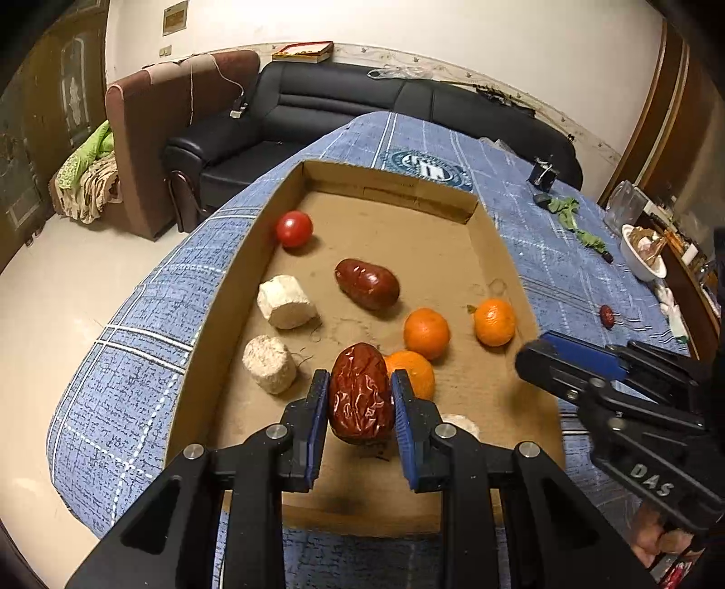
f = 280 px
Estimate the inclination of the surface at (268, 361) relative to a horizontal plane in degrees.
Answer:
6°
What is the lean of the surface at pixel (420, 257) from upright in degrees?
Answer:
89°
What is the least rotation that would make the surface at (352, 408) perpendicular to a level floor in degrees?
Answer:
66°
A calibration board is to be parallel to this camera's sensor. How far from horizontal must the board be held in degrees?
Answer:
42°
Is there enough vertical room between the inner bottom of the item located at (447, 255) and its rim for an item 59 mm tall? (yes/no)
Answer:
no
